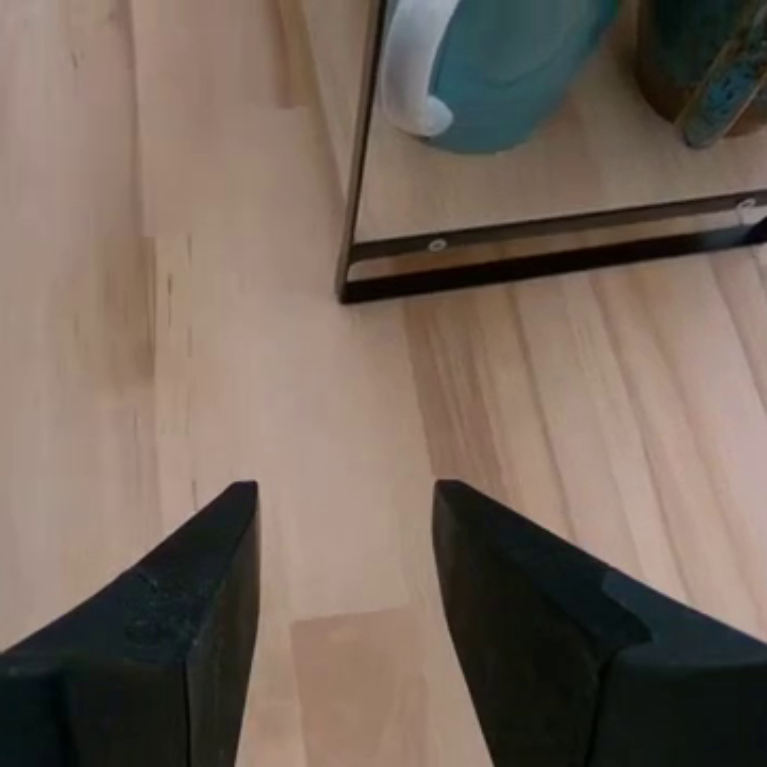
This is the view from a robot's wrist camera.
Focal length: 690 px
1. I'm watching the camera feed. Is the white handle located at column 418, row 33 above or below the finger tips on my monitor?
above
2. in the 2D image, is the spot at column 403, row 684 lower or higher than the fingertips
lower
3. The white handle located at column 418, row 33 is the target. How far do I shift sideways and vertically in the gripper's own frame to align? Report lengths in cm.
2.2 centimetres to the right, 8.0 centimetres up
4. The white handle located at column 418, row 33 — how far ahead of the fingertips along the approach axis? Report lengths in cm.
approximately 10.4 centimetres
